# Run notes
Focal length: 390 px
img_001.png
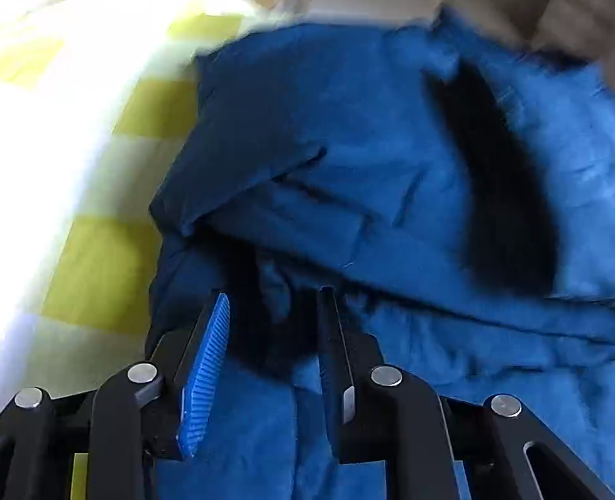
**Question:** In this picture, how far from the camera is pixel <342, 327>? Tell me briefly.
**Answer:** Roughly 99 mm from the viewpoint.

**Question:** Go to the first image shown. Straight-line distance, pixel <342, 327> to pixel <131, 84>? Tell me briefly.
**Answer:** Approximately 218 mm.

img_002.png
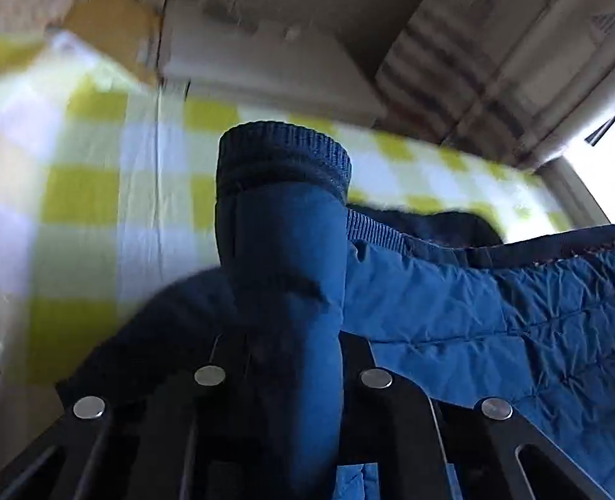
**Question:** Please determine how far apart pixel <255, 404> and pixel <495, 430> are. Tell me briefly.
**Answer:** Best guess: 50 mm.

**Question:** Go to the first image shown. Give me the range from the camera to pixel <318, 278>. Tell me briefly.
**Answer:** It's 127 mm away.

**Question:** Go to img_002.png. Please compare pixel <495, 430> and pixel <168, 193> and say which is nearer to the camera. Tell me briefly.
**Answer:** Pixel <495, 430> is closer to the camera.

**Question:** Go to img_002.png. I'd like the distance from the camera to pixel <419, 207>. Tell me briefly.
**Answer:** About 390 mm.

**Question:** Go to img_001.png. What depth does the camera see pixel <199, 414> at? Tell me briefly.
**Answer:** Depth: 79 mm.

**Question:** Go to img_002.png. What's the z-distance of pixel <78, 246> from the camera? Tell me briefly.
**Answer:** Its depth is about 211 mm.

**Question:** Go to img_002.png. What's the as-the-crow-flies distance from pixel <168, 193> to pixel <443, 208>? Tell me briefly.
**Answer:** ~287 mm

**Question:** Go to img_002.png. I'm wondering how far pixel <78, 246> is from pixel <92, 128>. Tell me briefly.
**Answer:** Around 115 mm.

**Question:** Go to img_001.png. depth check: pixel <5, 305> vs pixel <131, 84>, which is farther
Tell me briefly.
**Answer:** I'd go with pixel <131, 84>.

